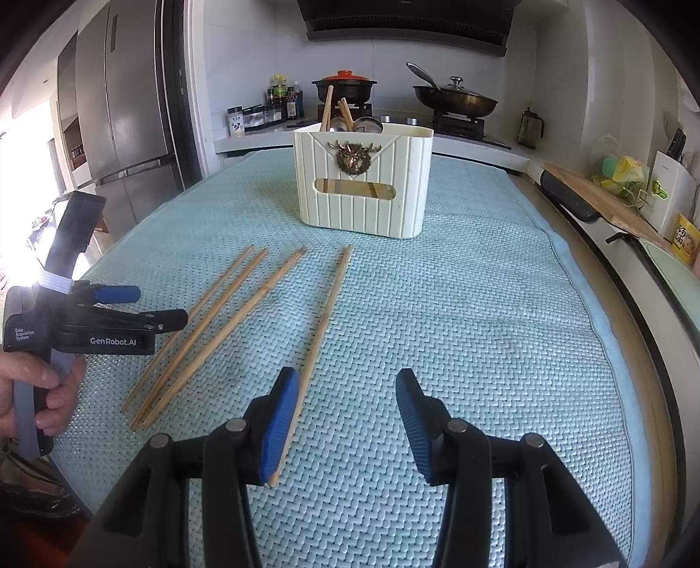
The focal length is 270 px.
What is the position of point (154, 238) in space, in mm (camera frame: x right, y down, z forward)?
(-315, -105, 351)

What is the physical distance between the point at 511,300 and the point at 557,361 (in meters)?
0.08

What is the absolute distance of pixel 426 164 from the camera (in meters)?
0.25

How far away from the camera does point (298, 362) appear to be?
19.1 centimetres

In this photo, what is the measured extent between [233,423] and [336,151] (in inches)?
10.73

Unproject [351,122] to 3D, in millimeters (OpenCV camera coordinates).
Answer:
(8, -258, 325)

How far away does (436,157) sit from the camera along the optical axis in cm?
62.2

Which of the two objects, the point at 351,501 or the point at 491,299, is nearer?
the point at 351,501

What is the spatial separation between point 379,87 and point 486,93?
509 millimetres

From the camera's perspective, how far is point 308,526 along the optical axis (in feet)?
0.35

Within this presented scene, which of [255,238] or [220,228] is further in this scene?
[220,228]

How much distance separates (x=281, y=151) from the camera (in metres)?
0.69

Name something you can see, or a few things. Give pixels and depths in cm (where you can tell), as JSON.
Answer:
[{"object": "fridge", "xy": [127, 131]}, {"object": "lidded pot", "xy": [345, 88], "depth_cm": 74.0}, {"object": "pan", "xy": [454, 101], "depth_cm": 64.5}, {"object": "side counter", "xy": [612, 210]}, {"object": "holder", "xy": [362, 184], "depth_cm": 27.8}]

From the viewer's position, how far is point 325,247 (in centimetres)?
29.3

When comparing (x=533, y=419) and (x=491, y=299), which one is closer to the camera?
(x=533, y=419)

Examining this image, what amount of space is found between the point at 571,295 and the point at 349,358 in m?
0.28

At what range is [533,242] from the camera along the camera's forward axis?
317 mm

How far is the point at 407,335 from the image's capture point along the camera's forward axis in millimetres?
208
